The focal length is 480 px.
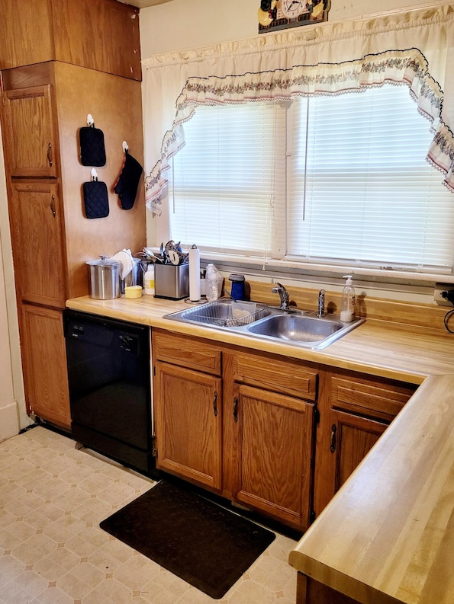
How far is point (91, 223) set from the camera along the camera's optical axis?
2.81 m

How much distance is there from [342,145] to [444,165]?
0.52 meters

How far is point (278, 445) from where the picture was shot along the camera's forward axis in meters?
2.10

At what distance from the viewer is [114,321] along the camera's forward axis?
99.8 inches

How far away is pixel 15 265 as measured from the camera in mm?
2950

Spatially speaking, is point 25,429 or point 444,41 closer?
point 444,41

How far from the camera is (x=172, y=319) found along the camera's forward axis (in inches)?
93.3

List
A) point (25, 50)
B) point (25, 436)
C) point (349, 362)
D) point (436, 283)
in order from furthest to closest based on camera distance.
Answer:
point (25, 436)
point (25, 50)
point (436, 283)
point (349, 362)

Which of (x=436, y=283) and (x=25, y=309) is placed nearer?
(x=436, y=283)

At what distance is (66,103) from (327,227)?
1.53 metres

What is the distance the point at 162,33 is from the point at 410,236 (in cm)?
186

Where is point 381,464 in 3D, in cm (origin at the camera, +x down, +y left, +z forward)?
(38, -36, 114)

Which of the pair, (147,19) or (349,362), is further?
(147,19)

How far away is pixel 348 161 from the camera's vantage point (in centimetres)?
231

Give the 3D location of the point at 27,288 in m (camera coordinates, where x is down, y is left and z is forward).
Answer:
(-0.08, 1.21, 2.95)

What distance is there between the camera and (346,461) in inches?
75.4

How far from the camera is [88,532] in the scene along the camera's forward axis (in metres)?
2.23

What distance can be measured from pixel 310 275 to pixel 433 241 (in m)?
0.64

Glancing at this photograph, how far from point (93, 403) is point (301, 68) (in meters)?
2.07

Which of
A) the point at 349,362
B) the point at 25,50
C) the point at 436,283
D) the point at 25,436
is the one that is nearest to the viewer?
the point at 349,362

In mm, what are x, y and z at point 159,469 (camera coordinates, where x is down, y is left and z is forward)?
(890, 356, 2586)

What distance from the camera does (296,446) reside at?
204 centimetres

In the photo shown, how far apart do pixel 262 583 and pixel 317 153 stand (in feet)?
6.38
